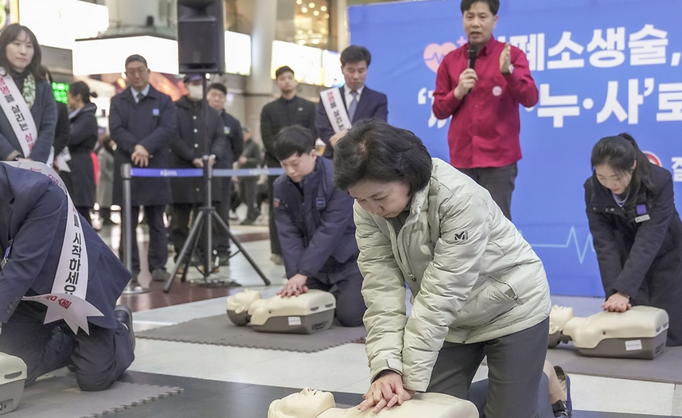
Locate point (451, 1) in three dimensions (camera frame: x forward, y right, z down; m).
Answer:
(5.69, 0.76, -1.42)

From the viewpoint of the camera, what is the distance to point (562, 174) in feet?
17.7

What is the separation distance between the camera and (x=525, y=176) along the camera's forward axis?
5524mm

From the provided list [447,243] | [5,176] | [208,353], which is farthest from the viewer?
[208,353]

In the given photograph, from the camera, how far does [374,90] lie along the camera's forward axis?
224 inches

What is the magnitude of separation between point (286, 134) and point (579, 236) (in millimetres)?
2240

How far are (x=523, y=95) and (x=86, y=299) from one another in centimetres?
243

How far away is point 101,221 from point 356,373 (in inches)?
354

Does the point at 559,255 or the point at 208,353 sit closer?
the point at 208,353

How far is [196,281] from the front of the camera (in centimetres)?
625

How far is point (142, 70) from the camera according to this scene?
5.99 metres

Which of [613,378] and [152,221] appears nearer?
[613,378]

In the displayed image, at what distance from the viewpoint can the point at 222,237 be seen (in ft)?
23.4

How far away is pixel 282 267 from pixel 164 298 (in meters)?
1.72

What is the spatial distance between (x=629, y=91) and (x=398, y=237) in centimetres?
346

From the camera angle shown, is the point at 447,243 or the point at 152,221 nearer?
the point at 447,243

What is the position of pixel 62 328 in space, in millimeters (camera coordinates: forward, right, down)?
(3277, -1098, 470)

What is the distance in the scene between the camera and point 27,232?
2.90 meters

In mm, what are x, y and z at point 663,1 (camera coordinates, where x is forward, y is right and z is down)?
(5046, 1974, -1272)

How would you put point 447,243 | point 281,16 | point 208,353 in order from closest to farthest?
point 447,243 → point 208,353 → point 281,16

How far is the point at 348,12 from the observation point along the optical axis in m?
6.20

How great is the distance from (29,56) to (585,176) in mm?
3428

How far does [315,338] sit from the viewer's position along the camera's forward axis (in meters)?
4.15
